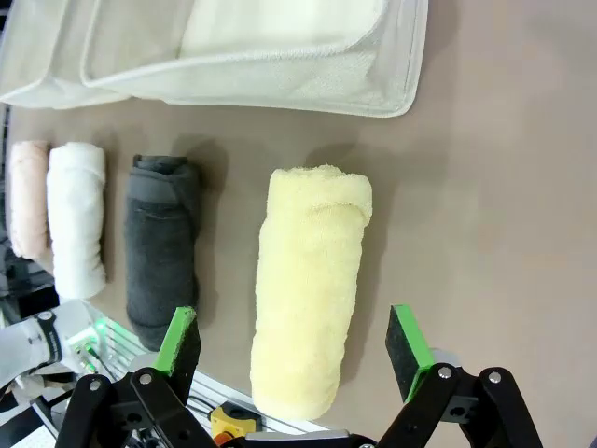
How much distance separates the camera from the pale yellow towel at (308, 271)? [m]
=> It's 0.231 meters away.
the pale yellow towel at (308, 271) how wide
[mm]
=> I'd estimate 77 millimeters.
